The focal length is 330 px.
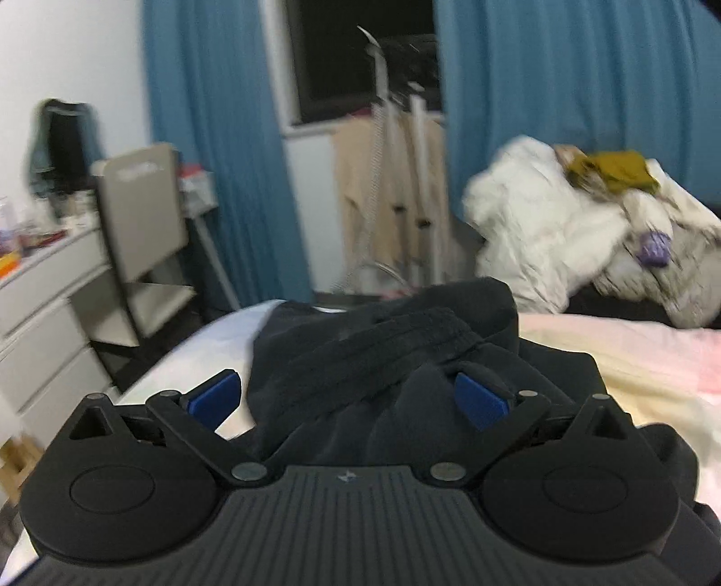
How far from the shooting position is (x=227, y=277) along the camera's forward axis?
166.8cm

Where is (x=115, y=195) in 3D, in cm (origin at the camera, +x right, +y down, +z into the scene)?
(-61.5, -25.4, 70.6)

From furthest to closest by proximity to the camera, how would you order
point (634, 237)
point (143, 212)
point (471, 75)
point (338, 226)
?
point (338, 226), point (471, 75), point (143, 212), point (634, 237)

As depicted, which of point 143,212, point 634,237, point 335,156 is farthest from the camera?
point 335,156

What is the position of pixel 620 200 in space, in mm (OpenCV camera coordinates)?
(746, -252, 670)

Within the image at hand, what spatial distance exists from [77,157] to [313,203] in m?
1.094

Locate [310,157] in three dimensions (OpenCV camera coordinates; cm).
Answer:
(-16.4, -58.5, 137.7)

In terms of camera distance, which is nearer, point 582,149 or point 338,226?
point 582,149

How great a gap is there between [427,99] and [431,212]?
0.469 meters

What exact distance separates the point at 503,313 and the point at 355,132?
106.1 centimetres

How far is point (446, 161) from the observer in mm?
1142

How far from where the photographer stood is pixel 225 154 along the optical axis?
4.489 feet

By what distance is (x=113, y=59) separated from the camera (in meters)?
0.981

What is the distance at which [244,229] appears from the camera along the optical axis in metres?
1.534

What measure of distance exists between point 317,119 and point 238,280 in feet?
2.925

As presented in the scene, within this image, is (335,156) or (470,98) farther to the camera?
(335,156)

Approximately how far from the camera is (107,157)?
1.137m

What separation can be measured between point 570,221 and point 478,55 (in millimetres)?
701

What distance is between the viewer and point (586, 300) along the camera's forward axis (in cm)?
67.3

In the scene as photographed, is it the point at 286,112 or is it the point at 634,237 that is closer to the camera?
the point at 634,237

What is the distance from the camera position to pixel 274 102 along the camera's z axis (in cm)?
127.2

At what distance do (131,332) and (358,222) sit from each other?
0.926 m

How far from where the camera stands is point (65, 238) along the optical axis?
721mm
